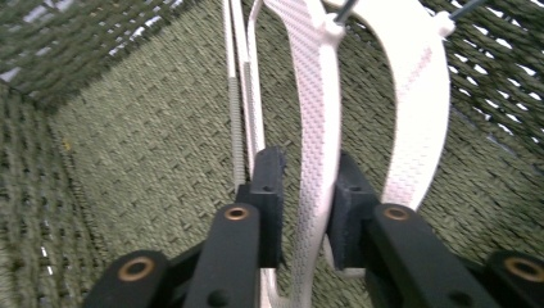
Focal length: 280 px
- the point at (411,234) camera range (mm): 63
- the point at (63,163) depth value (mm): 234
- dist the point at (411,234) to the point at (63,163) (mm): 270
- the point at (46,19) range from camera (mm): 214
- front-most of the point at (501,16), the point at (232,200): point at (501,16)
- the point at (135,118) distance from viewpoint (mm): 237
